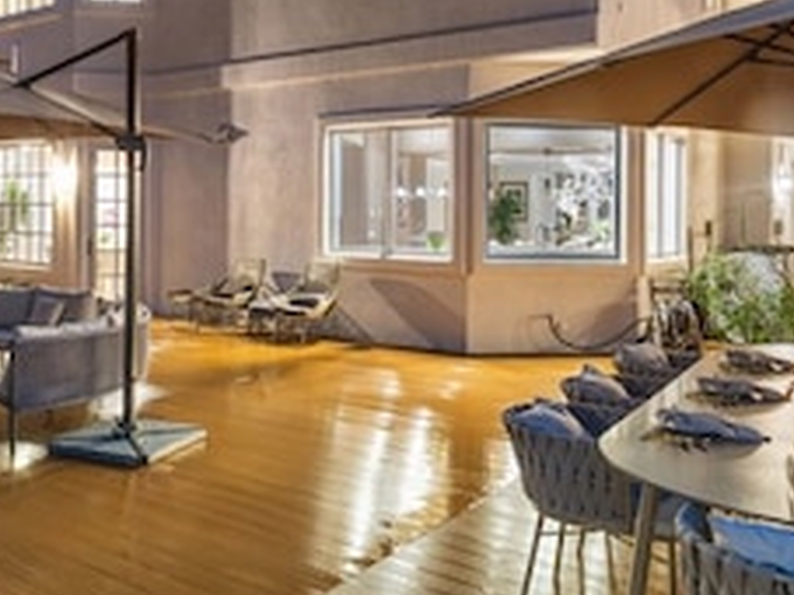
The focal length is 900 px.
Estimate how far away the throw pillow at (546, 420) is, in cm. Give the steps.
Endpoints: (502, 421), (589, 431)
True span ≈ 35.7 cm
Span in pixels = √((589 - 502)² + (431 - 421)²) = 88 px
Depth = focal length × true span / span in pixels = 900 × 35.7 / 88 = 365.1 cm
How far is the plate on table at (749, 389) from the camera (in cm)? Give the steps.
Endpoints: (699, 389), (788, 395)
True span ≈ 39.5 cm
Span in pixels = √((788 - 699)² + (395 - 389)²) = 89 px
Depth = focal length × true span / span in pixels = 900 × 39.5 / 89 = 399.4 cm
